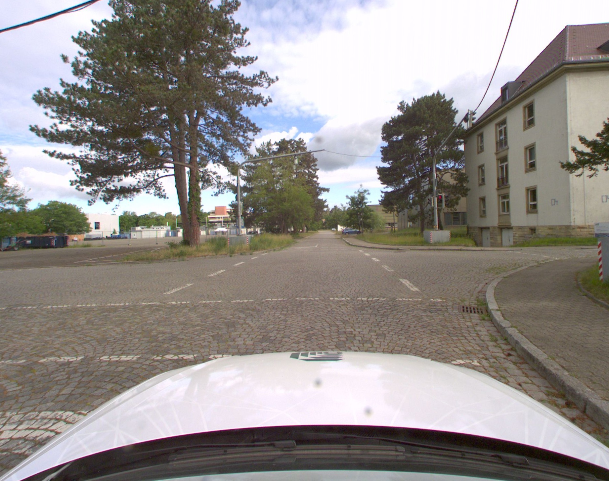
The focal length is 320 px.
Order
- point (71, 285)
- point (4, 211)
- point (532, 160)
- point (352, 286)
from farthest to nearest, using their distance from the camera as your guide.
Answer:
point (4, 211), point (532, 160), point (71, 285), point (352, 286)

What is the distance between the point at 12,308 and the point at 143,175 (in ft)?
77.8

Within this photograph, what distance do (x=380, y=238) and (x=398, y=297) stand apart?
71.8ft

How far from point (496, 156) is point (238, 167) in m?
25.2

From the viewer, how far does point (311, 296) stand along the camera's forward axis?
6.93 m

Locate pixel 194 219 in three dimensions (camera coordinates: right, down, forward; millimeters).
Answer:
(-7868, -1477, 23049)

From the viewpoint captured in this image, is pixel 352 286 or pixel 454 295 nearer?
pixel 454 295

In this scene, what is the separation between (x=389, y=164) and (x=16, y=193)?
4040 cm

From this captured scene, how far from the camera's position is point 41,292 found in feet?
30.3

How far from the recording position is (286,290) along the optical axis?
25.2 feet

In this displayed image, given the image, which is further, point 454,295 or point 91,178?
point 91,178

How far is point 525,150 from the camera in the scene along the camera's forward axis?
26.5 m

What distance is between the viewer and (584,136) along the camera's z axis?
10.7 meters

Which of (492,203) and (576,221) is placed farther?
(492,203)

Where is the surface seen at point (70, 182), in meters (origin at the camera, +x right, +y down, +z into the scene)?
(-15.66, -3.88, 21.78)

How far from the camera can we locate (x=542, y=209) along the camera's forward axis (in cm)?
2483

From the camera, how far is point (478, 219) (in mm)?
35621

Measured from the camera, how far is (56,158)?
17.4m

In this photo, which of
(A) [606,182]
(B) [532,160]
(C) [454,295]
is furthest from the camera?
(B) [532,160]

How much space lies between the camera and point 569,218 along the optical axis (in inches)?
870

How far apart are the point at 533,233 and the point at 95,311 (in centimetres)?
3057

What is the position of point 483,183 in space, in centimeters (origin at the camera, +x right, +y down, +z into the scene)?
(1942, -608, 3412)

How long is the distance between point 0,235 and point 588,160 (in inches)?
1749
